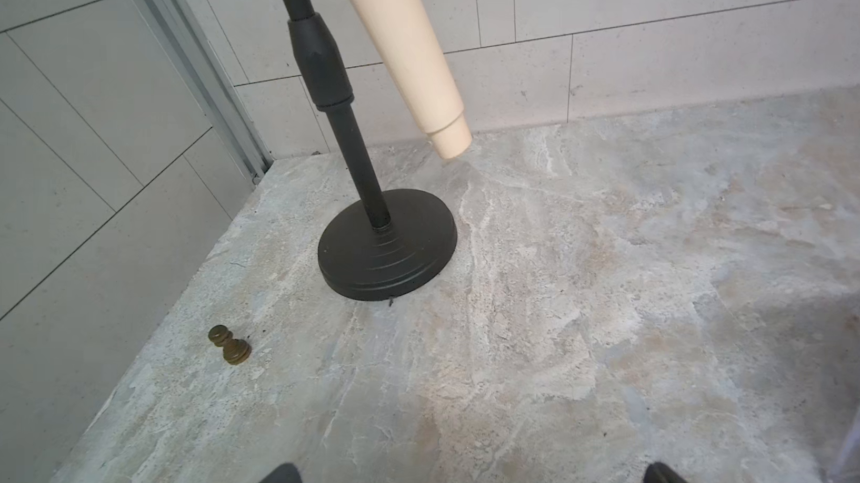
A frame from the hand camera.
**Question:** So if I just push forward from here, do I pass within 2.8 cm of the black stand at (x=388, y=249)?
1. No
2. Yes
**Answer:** 1

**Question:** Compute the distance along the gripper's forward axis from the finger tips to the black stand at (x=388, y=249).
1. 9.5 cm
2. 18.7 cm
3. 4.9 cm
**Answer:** 2

